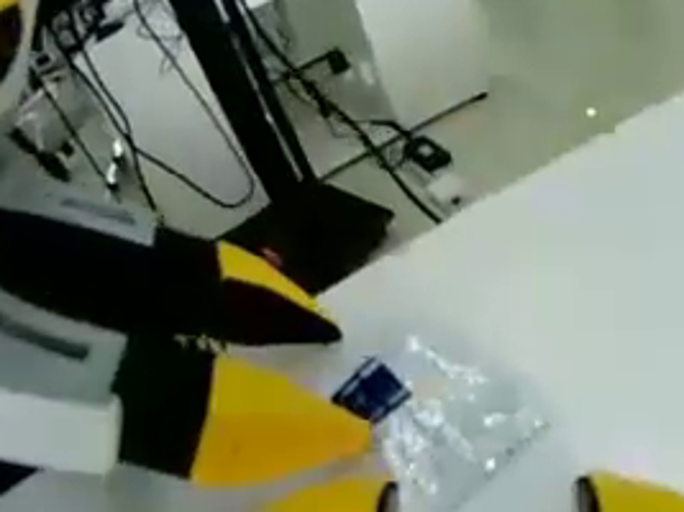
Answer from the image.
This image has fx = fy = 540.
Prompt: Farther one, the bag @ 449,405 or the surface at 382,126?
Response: The surface at 382,126

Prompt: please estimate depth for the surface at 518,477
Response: 126 millimeters

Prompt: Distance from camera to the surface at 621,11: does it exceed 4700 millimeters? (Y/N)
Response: N

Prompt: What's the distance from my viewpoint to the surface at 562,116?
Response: 1589 millimeters

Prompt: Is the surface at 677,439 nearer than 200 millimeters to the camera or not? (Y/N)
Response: Y

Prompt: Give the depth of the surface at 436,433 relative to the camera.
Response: 145 millimeters

